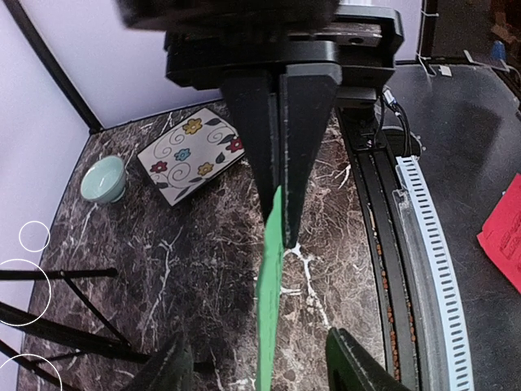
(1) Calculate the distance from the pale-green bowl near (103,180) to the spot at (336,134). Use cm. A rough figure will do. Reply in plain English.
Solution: Taking depth into account, the pale-green bowl near (103,180) and the spot at (336,134) are 51 centimetres apart.
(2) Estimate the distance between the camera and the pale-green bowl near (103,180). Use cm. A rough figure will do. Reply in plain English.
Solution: From the lens, the pale-green bowl near (103,180) is about 57 centimetres away.
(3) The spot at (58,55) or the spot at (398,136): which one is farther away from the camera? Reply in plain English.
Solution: Depth comparison of the spot at (58,55) and the spot at (398,136): the farther is the spot at (58,55).
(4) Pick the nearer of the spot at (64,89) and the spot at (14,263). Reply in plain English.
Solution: Out of the spot at (64,89) and the spot at (14,263), closest to the camera is the spot at (14,263).
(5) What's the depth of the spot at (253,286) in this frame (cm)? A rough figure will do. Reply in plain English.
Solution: The camera sees the spot at (253,286) at a depth of 40 centimetres.
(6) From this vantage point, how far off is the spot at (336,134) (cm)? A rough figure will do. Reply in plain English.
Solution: Relative to the camera, the spot at (336,134) sits at a depth of 53 centimetres.
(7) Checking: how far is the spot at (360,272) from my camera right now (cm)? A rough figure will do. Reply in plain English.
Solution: In camera coordinates, the spot at (360,272) has a depth of 38 centimetres.
